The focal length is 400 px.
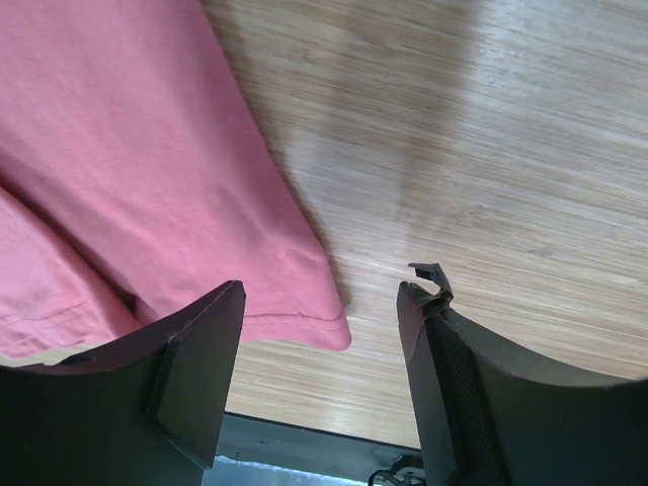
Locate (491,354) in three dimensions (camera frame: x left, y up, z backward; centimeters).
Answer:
(-3.4, -2.3, -8.1)

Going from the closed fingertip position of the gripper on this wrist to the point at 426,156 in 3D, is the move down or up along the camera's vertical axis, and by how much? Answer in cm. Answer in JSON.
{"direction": "up", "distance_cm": 4.7}

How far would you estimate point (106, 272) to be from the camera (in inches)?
7.74

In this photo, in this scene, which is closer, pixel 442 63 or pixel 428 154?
pixel 442 63

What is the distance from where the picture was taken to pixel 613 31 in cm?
9.9

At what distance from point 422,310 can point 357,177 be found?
5.2 cm

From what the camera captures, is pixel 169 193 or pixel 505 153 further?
pixel 169 193

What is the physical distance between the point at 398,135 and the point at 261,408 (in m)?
0.254

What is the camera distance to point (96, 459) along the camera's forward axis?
62 mm

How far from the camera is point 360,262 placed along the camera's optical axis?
0.567 ft

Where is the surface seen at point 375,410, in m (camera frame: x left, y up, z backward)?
(-0.036, -0.122, -0.286)

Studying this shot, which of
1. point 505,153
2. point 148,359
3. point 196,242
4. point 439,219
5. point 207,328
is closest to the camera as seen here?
point 148,359

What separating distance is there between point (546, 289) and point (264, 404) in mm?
218

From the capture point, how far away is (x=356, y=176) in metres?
0.140

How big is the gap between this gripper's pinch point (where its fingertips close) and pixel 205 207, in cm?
5.6

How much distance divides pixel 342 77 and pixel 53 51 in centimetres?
8.7

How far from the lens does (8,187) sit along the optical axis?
0.524 feet

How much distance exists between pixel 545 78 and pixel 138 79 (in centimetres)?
11.9

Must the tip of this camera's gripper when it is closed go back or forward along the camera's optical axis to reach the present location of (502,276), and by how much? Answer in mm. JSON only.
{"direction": "forward", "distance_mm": 20}

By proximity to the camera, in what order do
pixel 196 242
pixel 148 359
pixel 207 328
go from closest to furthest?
pixel 148 359, pixel 207 328, pixel 196 242

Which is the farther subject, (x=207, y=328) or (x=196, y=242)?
(x=196, y=242)

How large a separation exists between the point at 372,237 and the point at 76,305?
0.562ft

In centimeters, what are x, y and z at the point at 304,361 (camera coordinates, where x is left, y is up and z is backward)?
(1.3, -7.4, -24.4)

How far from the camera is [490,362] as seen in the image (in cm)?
7.5

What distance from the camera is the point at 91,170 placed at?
150 millimetres

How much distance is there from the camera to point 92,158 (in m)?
0.146

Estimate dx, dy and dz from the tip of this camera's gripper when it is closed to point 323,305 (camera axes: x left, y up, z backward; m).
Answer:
(-0.002, -0.012, -0.040)
